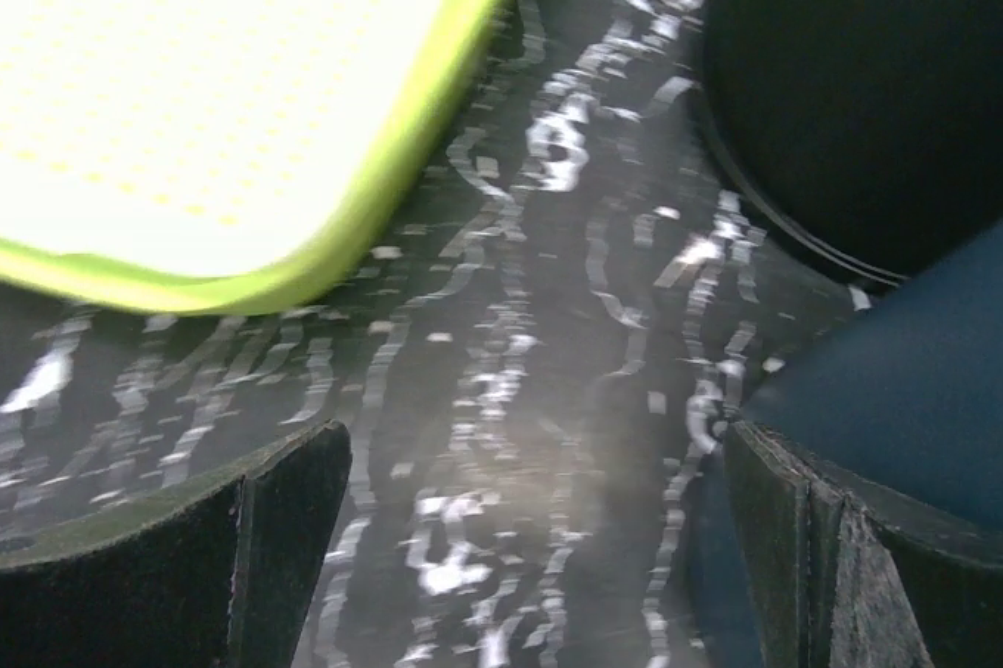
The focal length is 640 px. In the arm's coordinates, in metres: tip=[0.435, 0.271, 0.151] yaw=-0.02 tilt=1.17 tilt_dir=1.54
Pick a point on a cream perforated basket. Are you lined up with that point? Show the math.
Cream perforated basket: pixel (189, 139)
Spot straight below the gripper: (530, 488)
Gap right in the image ≈ -0.158 m
Gap up in the image ≈ 0.155 m
Image right, in the arm's axes = (cos(yaw), sin(yaw)) = (cos(-0.02), sin(-0.02)) = (1.000, -0.020)
Image up, in the arm's axes = (-sin(yaw), cos(yaw)) = (0.020, 1.000)
Move = gap right × image right + gap up × image up = -0.158 × (1.000, -0.020) + 0.155 × (0.020, 1.000) = (-0.155, 0.158) m
Target = tip + move = (0.435, 0.271) + (-0.155, 0.158) = (0.280, 0.429) m
Distance to move = √((-0.155)² + 0.158²) = 0.221 m
Lined up (within 0.02 m)? 0.221 ≥ 0.02, so no
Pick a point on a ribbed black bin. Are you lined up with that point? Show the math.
Ribbed black bin: pixel (901, 114)
Spot straight below the gripper: (530, 488)
Gap right in the image ≈ 0.134 m
Gap up in the image ≈ 0.126 m
Image right, in the arm's axes = (cos(yaw), sin(yaw)) = (cos(-0.02), sin(-0.02)) = (1.000, -0.020)
Image up, in the arm's axes = (-sin(yaw), cos(yaw)) = (0.020, 1.000)
Move = gap right × image right + gap up × image up = 0.134 × (1.000, -0.020) + 0.126 × (0.020, 1.000) = (0.137, 0.123) m
Target = tip + move = (0.435, 0.271) + (0.137, 0.123) = (0.572, 0.394) m
Distance to move = √(0.137² + 0.123²) = 0.184 m
Lined up (within 0.02 m)? 0.184 ≥ 0.02, so no
